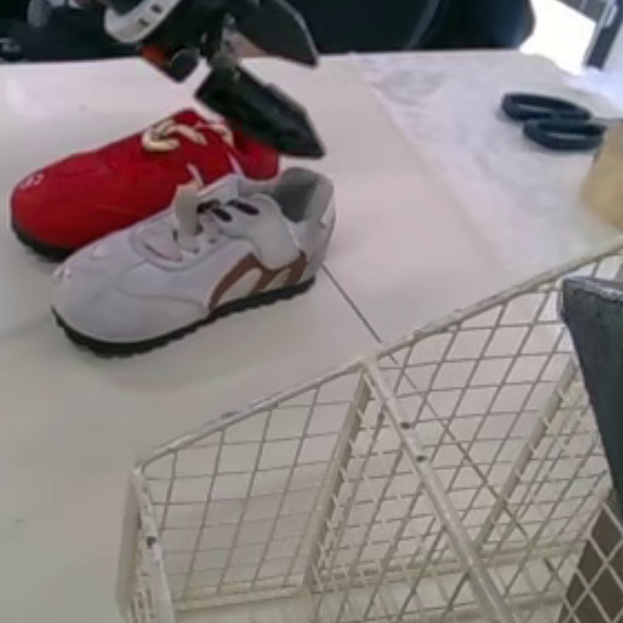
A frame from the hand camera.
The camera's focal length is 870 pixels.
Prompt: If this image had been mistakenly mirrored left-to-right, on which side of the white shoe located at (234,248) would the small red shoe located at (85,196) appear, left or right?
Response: Right

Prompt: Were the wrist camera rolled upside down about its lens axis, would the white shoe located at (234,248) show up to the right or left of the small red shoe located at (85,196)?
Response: Left

